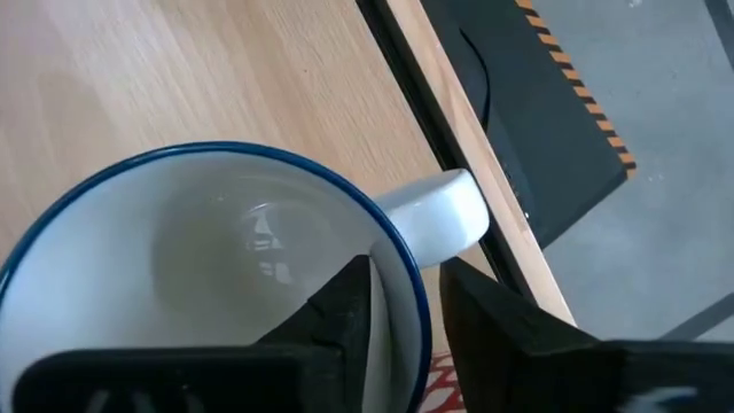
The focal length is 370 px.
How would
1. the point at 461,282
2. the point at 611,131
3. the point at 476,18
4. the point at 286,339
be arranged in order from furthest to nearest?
the point at 611,131, the point at 476,18, the point at 461,282, the point at 286,339

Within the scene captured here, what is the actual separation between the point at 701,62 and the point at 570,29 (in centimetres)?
43.8

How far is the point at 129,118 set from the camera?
167 mm

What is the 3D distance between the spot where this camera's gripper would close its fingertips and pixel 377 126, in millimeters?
93

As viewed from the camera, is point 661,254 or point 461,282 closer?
point 461,282

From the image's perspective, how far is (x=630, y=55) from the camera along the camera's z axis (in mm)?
1098

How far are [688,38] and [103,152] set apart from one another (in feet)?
4.972

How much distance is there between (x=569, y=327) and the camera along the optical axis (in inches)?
2.57

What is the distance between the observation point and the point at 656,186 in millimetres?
1136

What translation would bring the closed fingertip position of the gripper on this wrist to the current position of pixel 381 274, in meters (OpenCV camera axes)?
(-0.009, 0.000, -0.008)

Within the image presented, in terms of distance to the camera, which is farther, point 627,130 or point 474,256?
point 627,130

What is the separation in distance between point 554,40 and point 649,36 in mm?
306

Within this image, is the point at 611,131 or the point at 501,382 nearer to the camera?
the point at 501,382

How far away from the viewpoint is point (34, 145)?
163mm

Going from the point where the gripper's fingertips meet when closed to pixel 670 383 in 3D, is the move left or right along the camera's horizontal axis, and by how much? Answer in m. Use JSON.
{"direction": "right", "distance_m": 0.018}

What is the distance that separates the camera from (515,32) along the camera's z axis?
3.432ft

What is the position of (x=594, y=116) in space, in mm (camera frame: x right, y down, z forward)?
(656, -274, 1103)

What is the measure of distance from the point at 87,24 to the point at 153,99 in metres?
0.041

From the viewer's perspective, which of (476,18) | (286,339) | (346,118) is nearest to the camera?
(286,339)

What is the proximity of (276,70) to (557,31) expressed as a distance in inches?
45.38

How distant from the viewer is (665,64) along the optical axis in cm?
111.3

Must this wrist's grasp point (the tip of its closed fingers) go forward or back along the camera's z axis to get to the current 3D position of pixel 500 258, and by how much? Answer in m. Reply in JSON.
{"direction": "forward", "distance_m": 0.111}

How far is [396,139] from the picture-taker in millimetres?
183

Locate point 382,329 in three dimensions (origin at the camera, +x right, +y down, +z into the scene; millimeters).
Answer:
(2, 33, 101)

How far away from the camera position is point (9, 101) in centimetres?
16.1

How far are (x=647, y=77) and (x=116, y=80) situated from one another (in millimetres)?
1370

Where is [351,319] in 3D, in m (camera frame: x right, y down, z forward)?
(-0.004, 0.020, 0.067)
